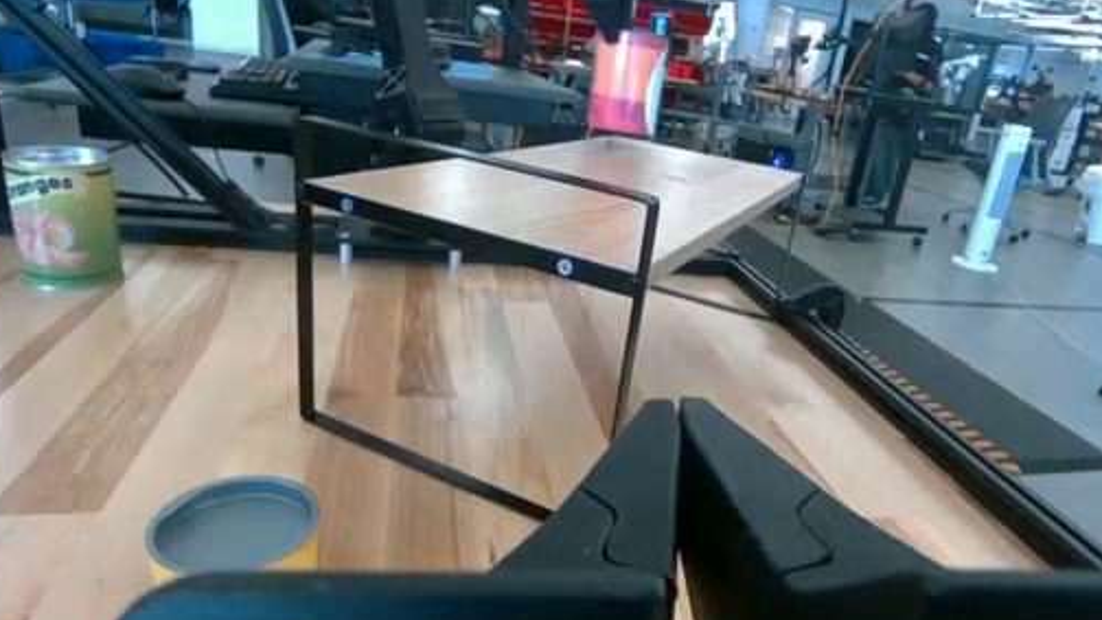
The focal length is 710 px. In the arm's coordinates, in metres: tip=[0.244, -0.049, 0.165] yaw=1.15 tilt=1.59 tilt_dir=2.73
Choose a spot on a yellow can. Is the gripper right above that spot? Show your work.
Yellow can: pixel (239, 524)
Spot straight below the gripper: below the picture
Offset right in the picture ≈ -0.150 m
Offset up in the picture ≈ 0.160 m
Picture right, in the arm's axes = (cos(yaw), sin(yaw)) = (cos(1.15), sin(1.15)) = (0.408, 0.913)
Picture up, in the arm's axes = (-sin(yaw), cos(yaw)) = (-0.913, 0.408)
Move = offset right × picture right + offset up × picture up = -0.150 × (0.408, 0.913) + 0.160 × (-0.913, 0.408) = (-0.207, -0.072) m
Target = tip + move = (0.244, -0.049) + (-0.207, -0.072) = (0.037, -0.121) m
Length of the move = √((-0.207)² + (-0.072)²) = 0.219 m
Lined up (within 0.02 m)? 0.219 ≥ 0.02, so no
